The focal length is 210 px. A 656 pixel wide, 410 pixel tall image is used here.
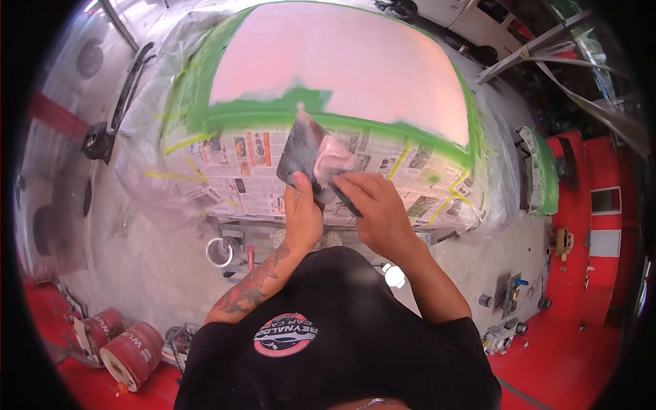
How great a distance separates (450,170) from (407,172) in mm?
247

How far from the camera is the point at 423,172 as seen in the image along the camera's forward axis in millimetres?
993

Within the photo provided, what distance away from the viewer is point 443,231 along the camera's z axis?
1569mm

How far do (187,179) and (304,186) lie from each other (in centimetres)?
97.6

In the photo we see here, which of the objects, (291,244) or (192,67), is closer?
(291,244)

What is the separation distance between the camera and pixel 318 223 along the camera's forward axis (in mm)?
285

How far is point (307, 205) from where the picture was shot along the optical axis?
0.888ft

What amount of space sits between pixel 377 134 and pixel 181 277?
97.78 inches

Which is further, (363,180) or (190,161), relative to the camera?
(190,161)

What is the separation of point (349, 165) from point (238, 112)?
0.622 metres

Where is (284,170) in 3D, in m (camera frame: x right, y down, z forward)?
(-0.062, -0.049, 0.260)

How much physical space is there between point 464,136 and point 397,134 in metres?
0.495

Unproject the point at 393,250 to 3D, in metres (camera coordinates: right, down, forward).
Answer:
(0.080, 0.054, 0.271)

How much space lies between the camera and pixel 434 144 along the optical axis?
86.2 centimetres

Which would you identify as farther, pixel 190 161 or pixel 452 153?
pixel 452 153

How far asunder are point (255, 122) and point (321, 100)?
270 mm

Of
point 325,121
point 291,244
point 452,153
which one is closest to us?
point 291,244

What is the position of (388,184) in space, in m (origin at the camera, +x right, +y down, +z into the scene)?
(0.079, -0.036, 0.296)

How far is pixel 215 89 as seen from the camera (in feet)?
2.308

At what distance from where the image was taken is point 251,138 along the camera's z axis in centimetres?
75.0

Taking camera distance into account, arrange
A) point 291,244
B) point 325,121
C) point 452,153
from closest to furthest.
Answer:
point 291,244
point 325,121
point 452,153

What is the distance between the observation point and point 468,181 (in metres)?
1.042

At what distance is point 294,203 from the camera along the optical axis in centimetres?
27.6
